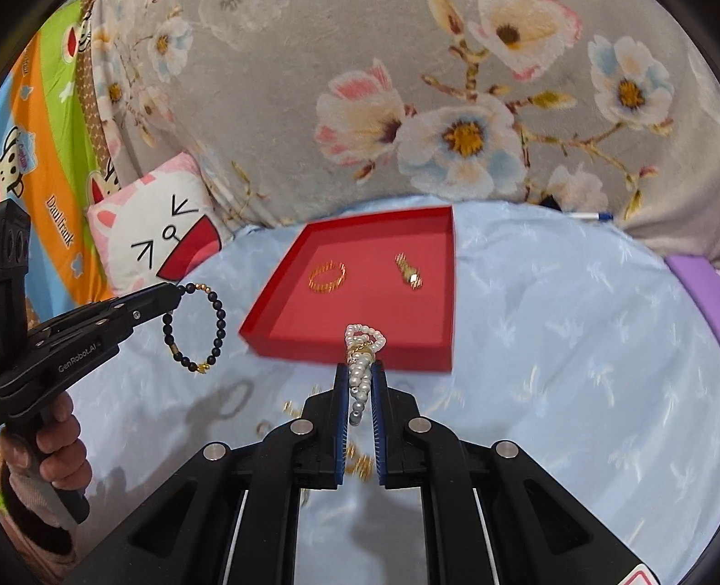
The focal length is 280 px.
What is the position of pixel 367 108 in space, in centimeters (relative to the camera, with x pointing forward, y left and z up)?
(39.6, -1.3, 30.5)

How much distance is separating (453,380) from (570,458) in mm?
142

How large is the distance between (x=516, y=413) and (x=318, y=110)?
523 millimetres

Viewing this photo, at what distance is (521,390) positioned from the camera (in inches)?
8.85

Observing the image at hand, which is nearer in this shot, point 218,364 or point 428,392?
point 428,392

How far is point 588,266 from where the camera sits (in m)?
0.29

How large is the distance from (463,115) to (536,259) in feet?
0.80

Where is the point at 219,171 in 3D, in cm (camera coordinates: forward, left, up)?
(59.2, 34.7, 30.2)

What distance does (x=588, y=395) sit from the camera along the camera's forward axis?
0.631 feet

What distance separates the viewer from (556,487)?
45 mm

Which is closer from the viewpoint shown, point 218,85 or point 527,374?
point 527,374

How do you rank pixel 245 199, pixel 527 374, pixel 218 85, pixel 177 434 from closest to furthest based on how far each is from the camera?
pixel 527 374
pixel 177 434
pixel 218 85
pixel 245 199

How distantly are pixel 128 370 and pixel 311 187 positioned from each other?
524 millimetres

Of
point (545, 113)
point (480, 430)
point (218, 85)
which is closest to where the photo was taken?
point (480, 430)

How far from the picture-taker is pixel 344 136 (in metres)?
0.45

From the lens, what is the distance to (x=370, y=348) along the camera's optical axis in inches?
5.45

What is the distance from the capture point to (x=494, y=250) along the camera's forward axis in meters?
0.37

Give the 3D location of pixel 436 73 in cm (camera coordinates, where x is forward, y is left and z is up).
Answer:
(31.2, -11.2, 32.4)

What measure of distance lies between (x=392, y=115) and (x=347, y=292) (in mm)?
299

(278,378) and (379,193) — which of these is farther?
(379,193)

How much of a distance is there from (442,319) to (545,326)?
0.411 feet

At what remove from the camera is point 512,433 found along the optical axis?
19.6 cm

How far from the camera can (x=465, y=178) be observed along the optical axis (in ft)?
1.47
